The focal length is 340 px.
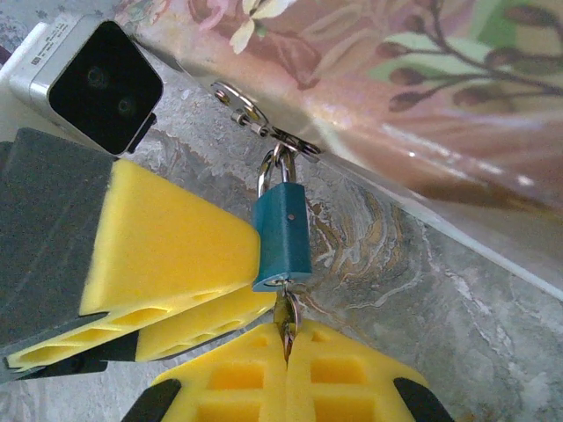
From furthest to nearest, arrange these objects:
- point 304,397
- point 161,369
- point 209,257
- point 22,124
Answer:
point 161,369
point 22,124
point 209,257
point 304,397

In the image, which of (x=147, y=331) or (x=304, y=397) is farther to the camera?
(x=147, y=331)

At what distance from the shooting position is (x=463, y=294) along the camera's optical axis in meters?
0.108

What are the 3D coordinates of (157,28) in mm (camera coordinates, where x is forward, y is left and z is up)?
(112, 41, 60)

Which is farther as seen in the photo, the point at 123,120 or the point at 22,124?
the point at 123,120

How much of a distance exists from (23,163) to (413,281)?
0.119 m

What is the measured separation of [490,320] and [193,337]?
3.79 inches

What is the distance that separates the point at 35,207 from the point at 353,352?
0.077m

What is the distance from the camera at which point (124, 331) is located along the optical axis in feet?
0.278

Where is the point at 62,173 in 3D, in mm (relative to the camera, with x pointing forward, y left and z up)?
(78, 51, 9)

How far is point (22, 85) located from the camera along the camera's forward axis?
0.119 metres

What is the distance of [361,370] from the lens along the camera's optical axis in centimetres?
6.8

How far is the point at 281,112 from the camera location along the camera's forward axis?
0.072 m

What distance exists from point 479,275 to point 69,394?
278 mm

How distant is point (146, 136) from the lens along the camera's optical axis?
12.09 inches

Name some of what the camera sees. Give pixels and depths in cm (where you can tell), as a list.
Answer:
- marbled bench (422, 307): 11.4 cm
- padlock (281, 232): 8.9 cm
- key (286, 320): 9.0 cm
- box (396, 88)

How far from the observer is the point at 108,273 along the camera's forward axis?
0.225 feet

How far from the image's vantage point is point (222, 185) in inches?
8.24
